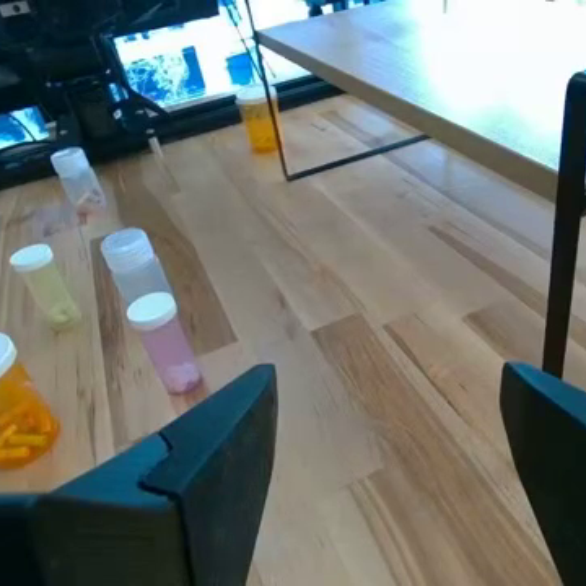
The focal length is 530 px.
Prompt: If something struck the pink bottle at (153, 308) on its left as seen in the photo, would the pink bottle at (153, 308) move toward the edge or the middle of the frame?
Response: the middle

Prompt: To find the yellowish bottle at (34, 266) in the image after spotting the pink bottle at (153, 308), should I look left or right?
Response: left

